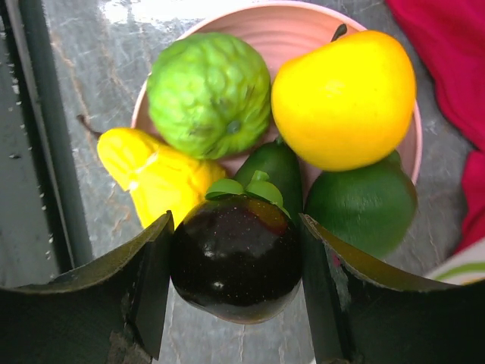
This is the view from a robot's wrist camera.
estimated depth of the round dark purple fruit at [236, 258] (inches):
4.7
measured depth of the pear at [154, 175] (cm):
18.4
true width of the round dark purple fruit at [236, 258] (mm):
58
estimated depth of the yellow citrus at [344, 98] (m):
0.144
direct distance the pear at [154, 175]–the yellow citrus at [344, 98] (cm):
11.7
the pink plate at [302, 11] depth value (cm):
17.6
